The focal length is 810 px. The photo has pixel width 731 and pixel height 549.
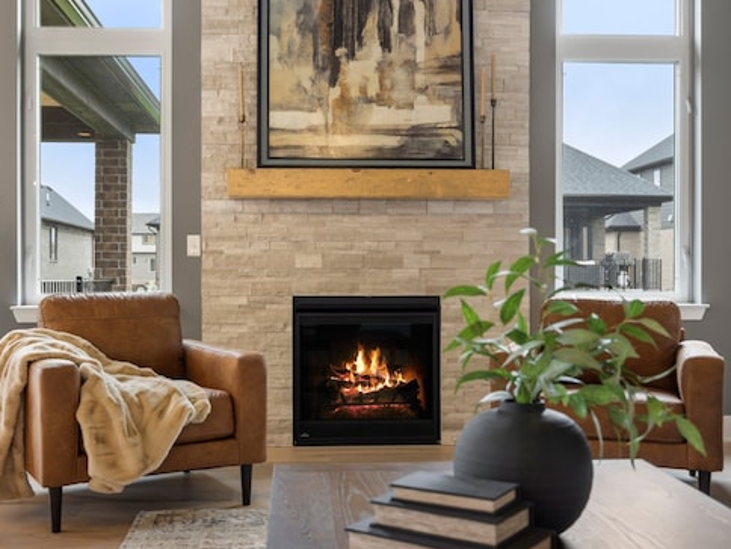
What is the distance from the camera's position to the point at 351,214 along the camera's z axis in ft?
14.2

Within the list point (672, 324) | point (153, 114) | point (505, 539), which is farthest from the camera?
point (153, 114)

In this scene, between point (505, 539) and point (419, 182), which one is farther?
point (419, 182)

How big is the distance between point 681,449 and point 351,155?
2.17 m

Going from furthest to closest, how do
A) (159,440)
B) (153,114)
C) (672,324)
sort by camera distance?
(153,114), (672,324), (159,440)

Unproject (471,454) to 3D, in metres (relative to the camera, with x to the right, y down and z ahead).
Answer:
(0.21, 0.35, 1.58)

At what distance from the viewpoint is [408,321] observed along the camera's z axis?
4332 mm

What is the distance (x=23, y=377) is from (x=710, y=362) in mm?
2582

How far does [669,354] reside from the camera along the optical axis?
365 cm

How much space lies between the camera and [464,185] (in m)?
4.28

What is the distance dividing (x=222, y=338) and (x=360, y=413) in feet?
2.73

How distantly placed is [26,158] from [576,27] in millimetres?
3135

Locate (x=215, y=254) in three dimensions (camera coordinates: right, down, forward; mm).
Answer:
(-800, -105, 4293)

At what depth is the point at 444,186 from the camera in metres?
4.27

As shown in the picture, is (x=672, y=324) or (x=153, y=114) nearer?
(x=672, y=324)

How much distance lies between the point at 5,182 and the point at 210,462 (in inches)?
84.1

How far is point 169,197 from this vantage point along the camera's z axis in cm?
436

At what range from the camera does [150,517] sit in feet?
9.72

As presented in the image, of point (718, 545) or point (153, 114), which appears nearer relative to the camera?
point (718, 545)

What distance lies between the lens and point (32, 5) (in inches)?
172

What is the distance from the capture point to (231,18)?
4297mm

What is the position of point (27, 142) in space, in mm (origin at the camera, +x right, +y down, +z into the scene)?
(-1829, -712, 4333)

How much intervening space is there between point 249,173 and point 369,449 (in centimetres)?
155
